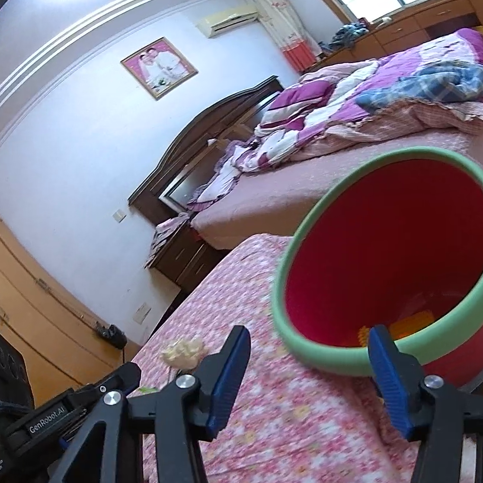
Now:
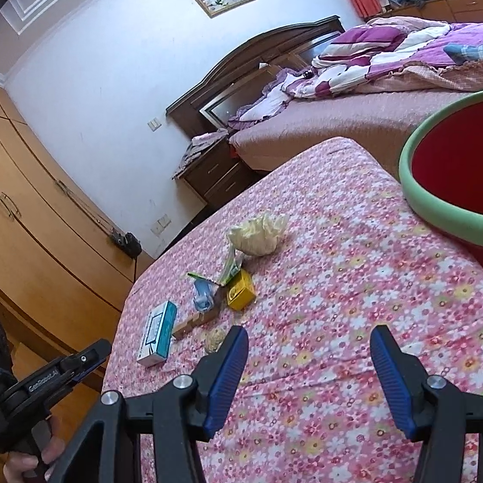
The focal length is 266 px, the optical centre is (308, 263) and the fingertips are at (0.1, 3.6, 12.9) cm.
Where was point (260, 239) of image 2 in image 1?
[182, 360]
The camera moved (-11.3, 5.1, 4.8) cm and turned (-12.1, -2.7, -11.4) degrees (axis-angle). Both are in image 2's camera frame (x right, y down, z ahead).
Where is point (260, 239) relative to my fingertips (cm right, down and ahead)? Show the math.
In image 1: (182, 360)
Lens distortion: too large to triangulate
Depth ~ 27.5 cm
Right of the camera = (x - centre x) * depth / focal length = (260 - 308) * 27.5 / 266 = -5.0 cm
Down from the camera = (y - centre y) * depth / focal length = (239 - 263) * 27.5 / 266 = -2.5 cm
Offset = (right, down, depth) - fingertips = (-5.0, -2.5, 27.5) - (0.1, 3.6, 12.9) = (-5.1, -6.1, 14.6) cm
Is that point where the fingertips would close? no
